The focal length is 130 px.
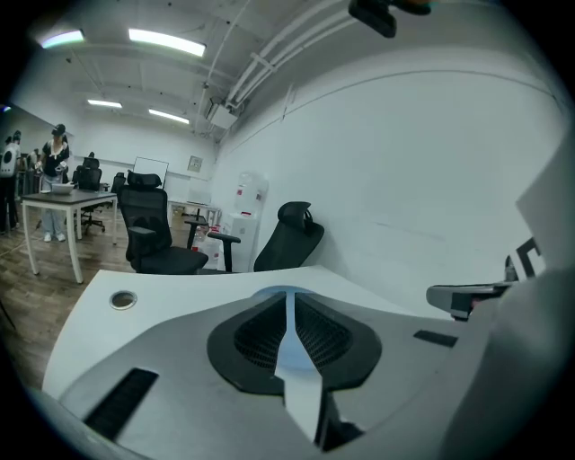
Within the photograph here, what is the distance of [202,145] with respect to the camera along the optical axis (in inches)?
157.93

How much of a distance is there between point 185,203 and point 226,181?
0.96 meters

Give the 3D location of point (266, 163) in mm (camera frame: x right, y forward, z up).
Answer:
(-290, 1499, 769)

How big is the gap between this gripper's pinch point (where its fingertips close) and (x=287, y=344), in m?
0.20

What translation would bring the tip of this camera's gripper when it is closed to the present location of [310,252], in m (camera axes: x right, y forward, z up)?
(0.087, 0.548, -0.064)

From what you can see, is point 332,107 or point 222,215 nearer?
point 332,107

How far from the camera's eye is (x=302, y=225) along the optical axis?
723 millimetres

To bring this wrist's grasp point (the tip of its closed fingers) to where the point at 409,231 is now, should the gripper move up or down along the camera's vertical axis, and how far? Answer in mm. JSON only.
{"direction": "up", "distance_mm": 39}

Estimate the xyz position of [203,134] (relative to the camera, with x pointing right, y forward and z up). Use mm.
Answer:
(-3145, 3809, 3381)

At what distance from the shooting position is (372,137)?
64.2cm

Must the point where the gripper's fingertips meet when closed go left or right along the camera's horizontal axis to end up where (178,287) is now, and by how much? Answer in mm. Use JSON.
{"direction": "left", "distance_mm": 290}

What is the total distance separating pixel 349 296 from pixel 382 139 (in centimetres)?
82.7

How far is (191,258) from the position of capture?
0.95m

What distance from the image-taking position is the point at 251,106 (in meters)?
2.38

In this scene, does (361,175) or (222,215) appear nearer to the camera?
(361,175)

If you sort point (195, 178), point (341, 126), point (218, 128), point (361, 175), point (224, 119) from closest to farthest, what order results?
point (361, 175)
point (341, 126)
point (224, 119)
point (218, 128)
point (195, 178)

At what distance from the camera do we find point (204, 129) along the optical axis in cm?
351.6

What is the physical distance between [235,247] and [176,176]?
4591 millimetres

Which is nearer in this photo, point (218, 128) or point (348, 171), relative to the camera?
point (348, 171)

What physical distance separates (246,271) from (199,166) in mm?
4787

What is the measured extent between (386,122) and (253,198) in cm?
127.4

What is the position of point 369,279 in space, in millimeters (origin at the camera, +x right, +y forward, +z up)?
(393, 601, -259)

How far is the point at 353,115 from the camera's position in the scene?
73.1 centimetres

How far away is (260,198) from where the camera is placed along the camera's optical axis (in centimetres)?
142.1

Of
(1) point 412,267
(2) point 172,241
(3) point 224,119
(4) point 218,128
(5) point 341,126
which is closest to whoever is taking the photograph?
(1) point 412,267

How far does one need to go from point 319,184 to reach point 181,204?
247.0 centimetres

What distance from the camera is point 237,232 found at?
4.239 ft
